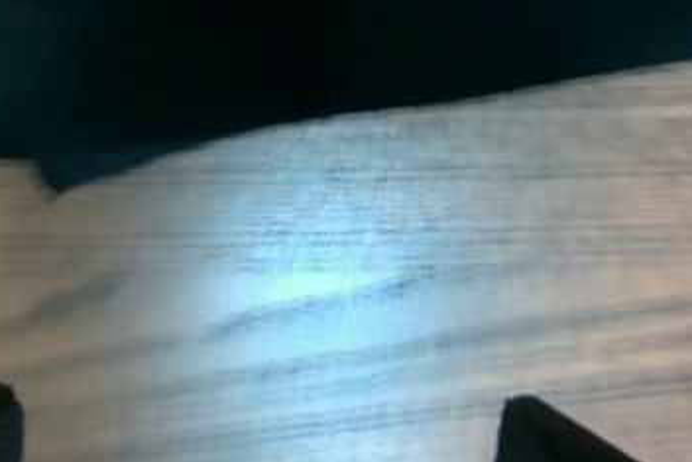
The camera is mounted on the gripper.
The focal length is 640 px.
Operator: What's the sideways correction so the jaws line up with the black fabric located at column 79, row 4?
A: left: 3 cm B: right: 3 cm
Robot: A: left: 3 cm
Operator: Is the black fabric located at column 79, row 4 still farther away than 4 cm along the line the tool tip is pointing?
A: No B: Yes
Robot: B: Yes
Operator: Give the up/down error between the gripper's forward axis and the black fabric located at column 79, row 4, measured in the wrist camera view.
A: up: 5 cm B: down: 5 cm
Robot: A: up: 5 cm
